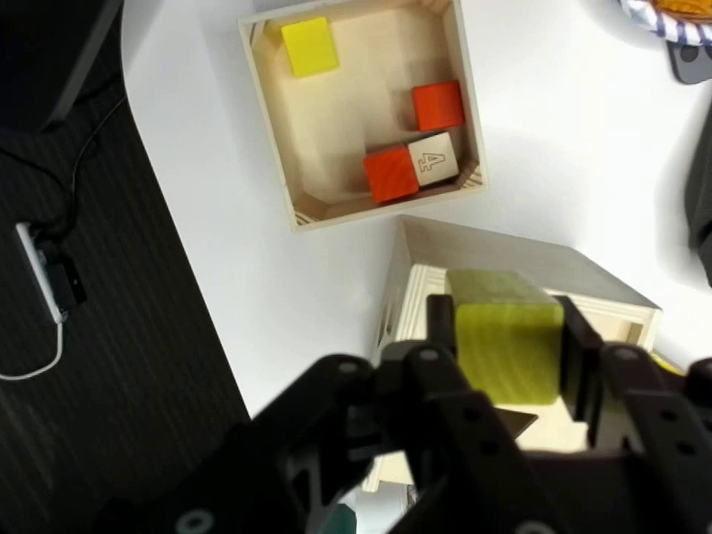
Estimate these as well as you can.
Locate a yellow-green block and estimate the distance from the camera (millimeters).
=> [507, 364], 144 mm
Which sits closer to the camera, pixel [684, 496] or pixel [617, 456], in this frame?
=> Closer: pixel [684, 496]
Can you see a numbered wood block?
=> yes
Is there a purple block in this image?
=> no
